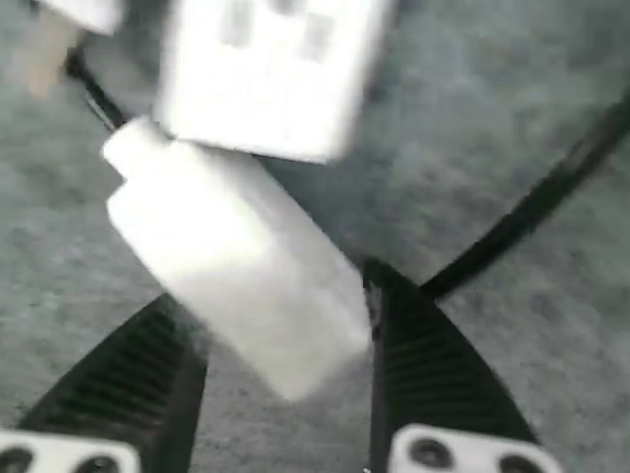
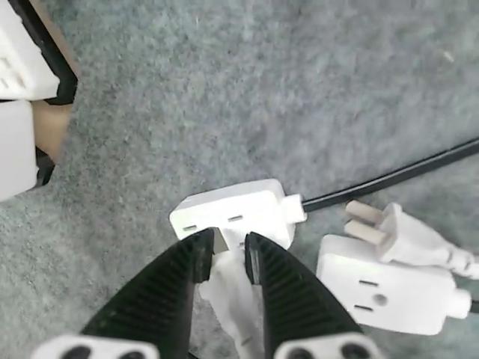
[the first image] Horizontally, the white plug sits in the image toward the left.
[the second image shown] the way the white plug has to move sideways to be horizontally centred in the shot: left.
